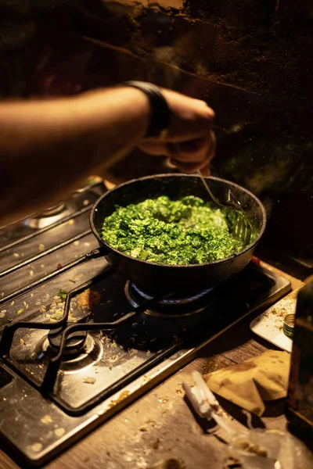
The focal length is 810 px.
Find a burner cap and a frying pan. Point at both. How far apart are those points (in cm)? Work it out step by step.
Burner cap: at (70, 343), depth ≈ 112.1 cm
Frying pan: at (176, 273), depth ≈ 111.0 cm
Offset across the image ≈ 17.6 cm
Depth offset = 112.1 − 111.0 = 1.1 cm
Straight-line distance = √(offset across the image² + depth offset²) = √(17.6² + 1.1²) = 17.6 cm
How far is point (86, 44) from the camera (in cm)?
153.1
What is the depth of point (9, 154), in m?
0.874
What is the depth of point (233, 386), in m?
1.060
